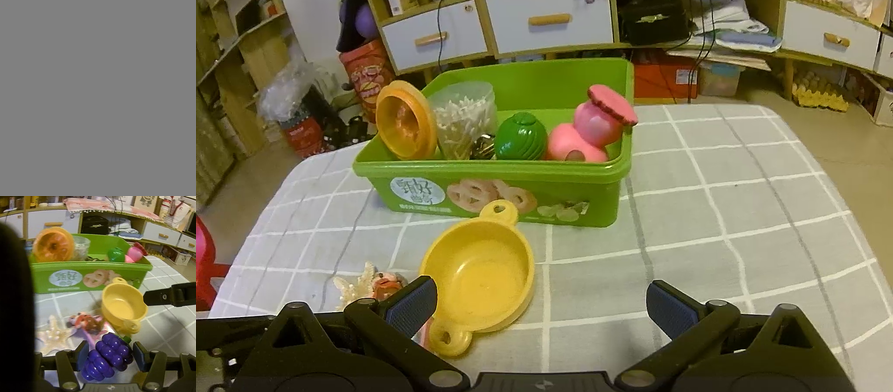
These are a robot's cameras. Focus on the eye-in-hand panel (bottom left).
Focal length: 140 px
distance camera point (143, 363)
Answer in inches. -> Approx. 4 in
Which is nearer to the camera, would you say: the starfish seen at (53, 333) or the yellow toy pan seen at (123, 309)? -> The starfish
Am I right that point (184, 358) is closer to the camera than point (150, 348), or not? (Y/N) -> Y
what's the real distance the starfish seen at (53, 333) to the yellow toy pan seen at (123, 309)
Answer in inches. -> Approx. 5 in
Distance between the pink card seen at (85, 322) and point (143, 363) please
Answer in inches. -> Approx. 4 in
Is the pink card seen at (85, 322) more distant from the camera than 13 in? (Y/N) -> N
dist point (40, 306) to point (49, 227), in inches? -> Approx. 32 in
